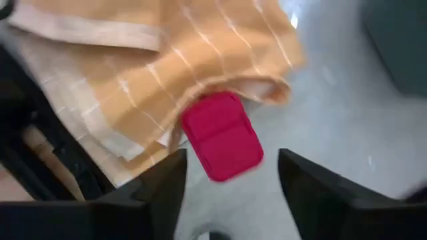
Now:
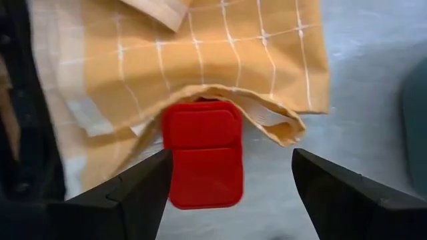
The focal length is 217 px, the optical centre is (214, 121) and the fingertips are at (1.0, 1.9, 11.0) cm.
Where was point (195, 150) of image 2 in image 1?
[216, 136]
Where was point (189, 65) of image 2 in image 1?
[181, 73]
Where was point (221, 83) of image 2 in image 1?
[212, 76]
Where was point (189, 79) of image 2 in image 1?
[185, 84]
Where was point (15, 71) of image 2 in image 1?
[50, 134]
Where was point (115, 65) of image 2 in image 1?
[125, 98]
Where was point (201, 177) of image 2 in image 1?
[228, 154]
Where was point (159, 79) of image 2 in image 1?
[163, 94]
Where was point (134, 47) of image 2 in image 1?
[133, 77]
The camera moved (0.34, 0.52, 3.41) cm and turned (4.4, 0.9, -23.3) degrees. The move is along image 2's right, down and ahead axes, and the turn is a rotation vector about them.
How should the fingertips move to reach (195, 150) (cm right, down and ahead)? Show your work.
Match in image 1: (216, 136)
Lens distortion: small, but the shift is too small to rely on once the turn is undone
Depth by eye ≈ 12.2 cm
Right of the camera = (x - centre x) * depth / focal length = (195 - 214) * 12.2 / 217 = -1.1 cm
Down from the camera = (y - centre y) * depth / focal length = (150 - 121) * 12.2 / 217 = 1.6 cm
Offset = (right, down, depth) - fingertips = (-1.1, 1.6, 12.2) - (1.0, 1.9, 11.0) = (-2.1, -0.3, 1.2) cm
Between the fingers? maybe
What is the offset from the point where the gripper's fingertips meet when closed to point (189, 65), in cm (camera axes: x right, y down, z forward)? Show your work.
Match in image 1: (181, 73)
Lens distortion: small
Corrected for the turn = (181, 73) rotated by (-4.4, -0.9, 23.3) degrees = (196, 80)
Parallax in y = 80 - 65 = 15 px
Pixels from centre = 80 - 121 = -41 px
Depth = (focal length * move down - pixels from centre * move ahead) / parallax = (217 * 0.52 - (-41) * 3.41) / 15 = (112.84 - (-139.81)) / 15 = 252.65 / 15 = 16.8 cm
Right of the camera = (x - centre x) * depth / focal length = (189 - 214) * 16.8 / 217 = -1.9 cm
Down from the camera = (y - centre y) * depth / focal length = (65 - 121) * 16.8 / 217 = -4.3 cm
Offset = (right, down, depth) - fingertips = (-1.9, -4.3, 16.8) - (1.0, 1.9, 11.0) = (-2.9, -6.2, 5.8) cm
Between the fingers? no
